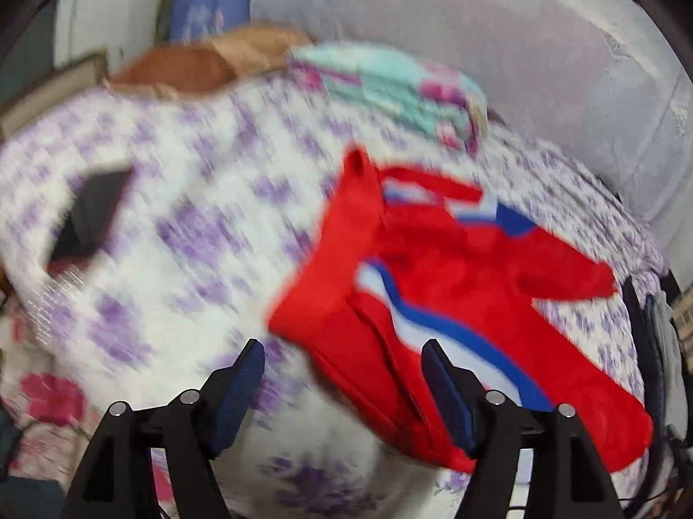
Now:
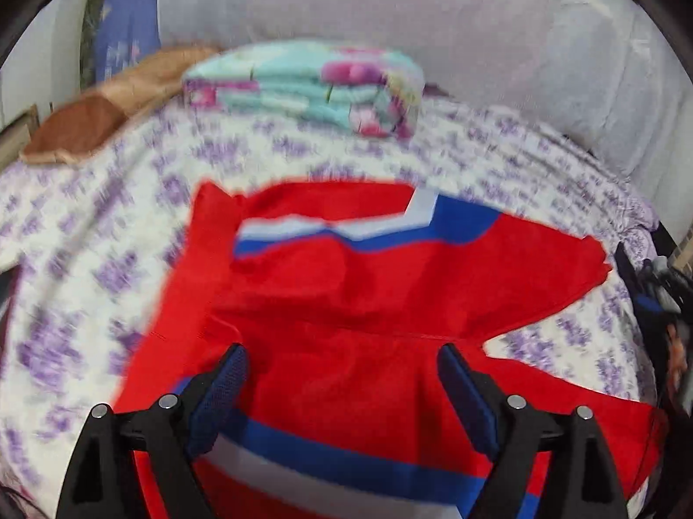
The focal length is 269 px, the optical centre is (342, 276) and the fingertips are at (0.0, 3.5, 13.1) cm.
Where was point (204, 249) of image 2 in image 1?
[366, 192]
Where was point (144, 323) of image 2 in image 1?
[315, 227]
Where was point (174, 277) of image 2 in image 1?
[335, 203]
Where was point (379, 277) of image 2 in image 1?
[469, 240]
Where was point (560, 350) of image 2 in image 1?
[571, 327]
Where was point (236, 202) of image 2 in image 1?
[374, 169]
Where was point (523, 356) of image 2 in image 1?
[548, 319]
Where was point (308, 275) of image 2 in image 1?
[433, 225]
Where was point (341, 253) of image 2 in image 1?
[449, 218]
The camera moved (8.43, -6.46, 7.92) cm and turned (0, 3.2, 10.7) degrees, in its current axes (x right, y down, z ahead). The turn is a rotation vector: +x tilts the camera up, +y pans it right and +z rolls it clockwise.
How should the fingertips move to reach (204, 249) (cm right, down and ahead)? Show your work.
Match in image 1: (366, 192)
Lens distortion: too large to triangulate
Depth ≈ 16.6 cm
Right of the camera ≈ -9.4 cm
Down from the camera ≈ -1.9 cm
From the fingertips = (right, down, depth) − fingertips = (-9.4, -1.9, 16.6) − (0.0, 3.5, 13.1) = (-9.4, -5.4, 3.5) cm
Would closing now pinch that exact spot? no
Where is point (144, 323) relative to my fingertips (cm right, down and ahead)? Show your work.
Match in image 1: (315, 227)
Lens distortion: too large to triangulate
Depth ≈ 13.7 cm
Right of the camera ≈ -12.7 cm
Down from the camera ≈ 3.0 cm
From the fingertips = (right, down, depth) − fingertips = (-12.7, 3.0, 13.7) − (0.0, 3.5, 13.1) = (-12.7, -0.5, 0.6) cm
Would closing now pinch that exact spot? no
